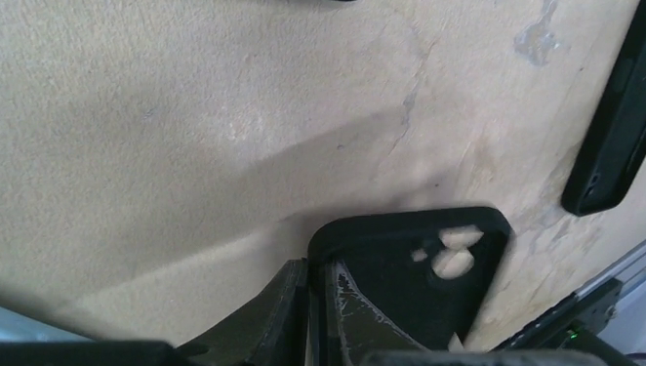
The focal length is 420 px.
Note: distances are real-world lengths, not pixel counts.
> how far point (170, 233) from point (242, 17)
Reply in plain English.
Close to 74 mm.
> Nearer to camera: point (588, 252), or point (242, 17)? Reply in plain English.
Point (242, 17), by the look of it.
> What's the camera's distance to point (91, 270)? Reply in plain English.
Maybe 134 mm.
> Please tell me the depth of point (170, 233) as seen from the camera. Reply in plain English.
I'd estimate 143 mm.
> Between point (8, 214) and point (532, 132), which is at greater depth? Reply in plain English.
Point (532, 132) is deeper.
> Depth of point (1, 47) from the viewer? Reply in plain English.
Around 102 mm.
